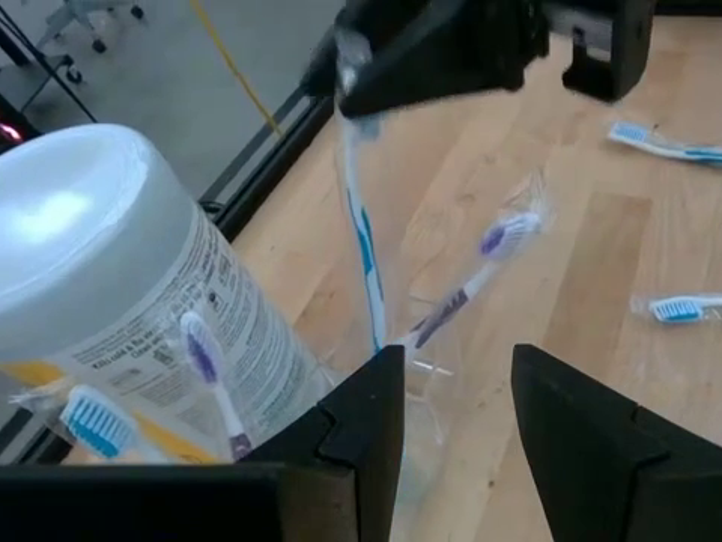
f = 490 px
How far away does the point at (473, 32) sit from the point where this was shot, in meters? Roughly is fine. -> About 0.20 m.
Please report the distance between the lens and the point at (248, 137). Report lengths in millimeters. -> Around 2130 mm.
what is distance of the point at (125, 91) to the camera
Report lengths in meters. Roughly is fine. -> It's 2.68 m away.
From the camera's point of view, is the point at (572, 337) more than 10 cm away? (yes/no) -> yes
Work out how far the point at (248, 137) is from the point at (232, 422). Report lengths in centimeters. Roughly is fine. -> They're about 205 cm apart.
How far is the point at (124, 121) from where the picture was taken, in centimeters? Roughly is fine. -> About 249 cm.
